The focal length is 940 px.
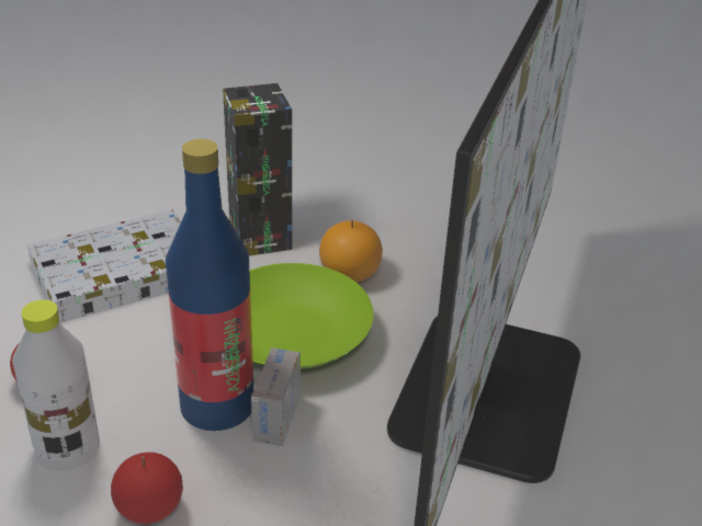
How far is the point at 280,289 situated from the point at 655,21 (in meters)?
1.155

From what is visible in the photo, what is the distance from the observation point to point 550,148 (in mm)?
1005

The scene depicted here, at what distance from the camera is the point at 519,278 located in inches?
39.54

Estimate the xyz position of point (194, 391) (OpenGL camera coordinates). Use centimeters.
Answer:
(-15.1, -12.5, -91.6)

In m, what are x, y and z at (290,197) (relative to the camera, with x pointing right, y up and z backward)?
(-0.074, 0.080, -1.152)

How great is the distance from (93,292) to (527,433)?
0.502 m

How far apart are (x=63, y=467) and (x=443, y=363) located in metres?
0.465

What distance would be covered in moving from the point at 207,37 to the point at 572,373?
102.3cm

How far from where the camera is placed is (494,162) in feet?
1.961

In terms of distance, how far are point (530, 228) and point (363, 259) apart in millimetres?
210

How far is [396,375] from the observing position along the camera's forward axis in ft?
3.340

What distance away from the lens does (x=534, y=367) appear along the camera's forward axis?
1.020 metres

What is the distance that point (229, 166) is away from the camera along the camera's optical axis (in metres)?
1.156

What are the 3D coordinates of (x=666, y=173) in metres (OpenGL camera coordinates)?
(0.466, 0.132, -1.389)

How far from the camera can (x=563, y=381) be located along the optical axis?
3.293 ft

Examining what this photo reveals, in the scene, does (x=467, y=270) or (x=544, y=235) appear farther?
(x=544, y=235)

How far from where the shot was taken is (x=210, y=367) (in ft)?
2.930

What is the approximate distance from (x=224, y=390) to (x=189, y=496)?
0.104 m

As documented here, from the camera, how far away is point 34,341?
0.821 metres
